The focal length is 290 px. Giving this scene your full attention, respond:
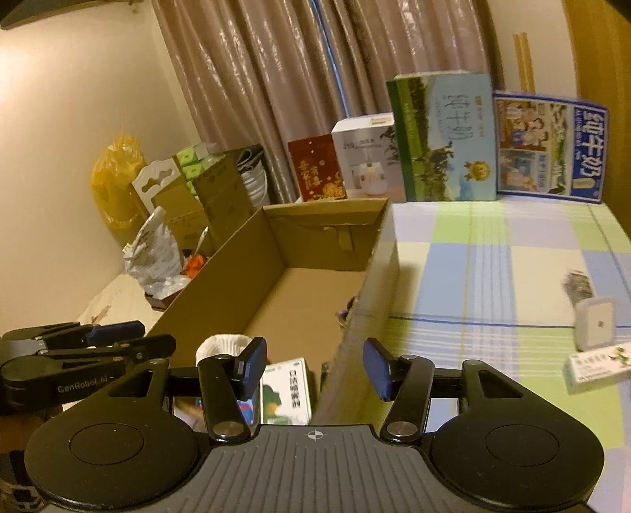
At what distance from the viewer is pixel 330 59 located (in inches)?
46.82

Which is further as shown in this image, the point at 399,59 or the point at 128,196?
the point at 128,196

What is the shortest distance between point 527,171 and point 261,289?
0.597 m

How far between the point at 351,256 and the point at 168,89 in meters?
1.970

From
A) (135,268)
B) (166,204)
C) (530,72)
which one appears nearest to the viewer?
(530,72)

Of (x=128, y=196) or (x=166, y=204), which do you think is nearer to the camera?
(x=166, y=204)

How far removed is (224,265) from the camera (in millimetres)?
401

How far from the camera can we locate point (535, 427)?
0.047m

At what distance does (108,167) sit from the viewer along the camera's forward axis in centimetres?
116.3

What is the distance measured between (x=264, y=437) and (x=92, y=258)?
1745 mm

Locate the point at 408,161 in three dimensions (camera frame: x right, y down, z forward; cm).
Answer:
(19.4, -22.8, 55.7)

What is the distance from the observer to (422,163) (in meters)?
0.548

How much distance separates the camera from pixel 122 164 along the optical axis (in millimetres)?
1207

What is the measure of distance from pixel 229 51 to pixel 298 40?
432 mm

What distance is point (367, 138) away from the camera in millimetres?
552

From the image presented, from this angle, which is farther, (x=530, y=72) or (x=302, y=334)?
(x=530, y=72)

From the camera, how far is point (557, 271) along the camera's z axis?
34.8 centimetres

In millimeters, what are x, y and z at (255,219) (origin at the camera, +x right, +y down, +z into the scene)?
(-93, -85, 459)

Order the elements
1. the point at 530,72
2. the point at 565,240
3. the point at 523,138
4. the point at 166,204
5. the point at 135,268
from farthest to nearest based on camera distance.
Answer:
the point at 166,204 > the point at 135,268 > the point at 530,72 > the point at 523,138 > the point at 565,240

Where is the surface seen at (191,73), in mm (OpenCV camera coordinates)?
(-803, -1309, 1493)

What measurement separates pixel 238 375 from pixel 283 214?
1.308 feet

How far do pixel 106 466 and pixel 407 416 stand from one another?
0.067 m

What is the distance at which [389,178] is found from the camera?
0.598 m
